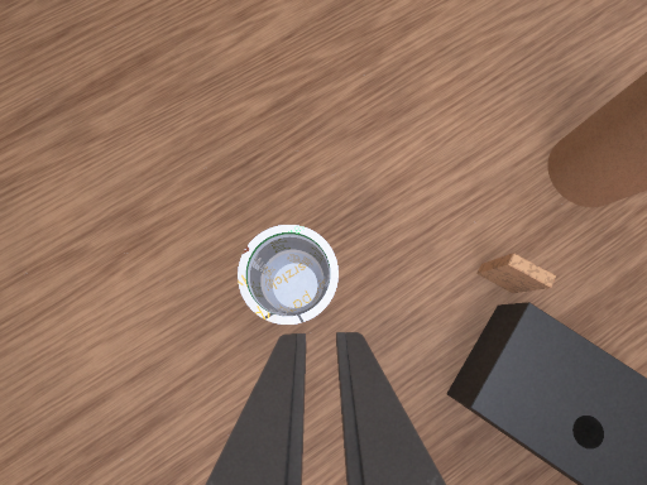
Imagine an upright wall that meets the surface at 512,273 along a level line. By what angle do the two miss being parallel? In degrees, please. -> 1
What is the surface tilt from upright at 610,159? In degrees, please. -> 1
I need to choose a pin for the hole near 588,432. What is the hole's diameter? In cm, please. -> 2
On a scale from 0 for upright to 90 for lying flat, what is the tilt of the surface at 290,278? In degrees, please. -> 90
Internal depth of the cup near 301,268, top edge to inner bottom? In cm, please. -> 7
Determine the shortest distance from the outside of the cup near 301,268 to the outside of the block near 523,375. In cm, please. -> 11
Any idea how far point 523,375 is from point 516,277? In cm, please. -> 6
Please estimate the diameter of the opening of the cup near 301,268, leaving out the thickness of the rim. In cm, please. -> 5
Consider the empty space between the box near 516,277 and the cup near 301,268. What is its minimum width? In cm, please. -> 11
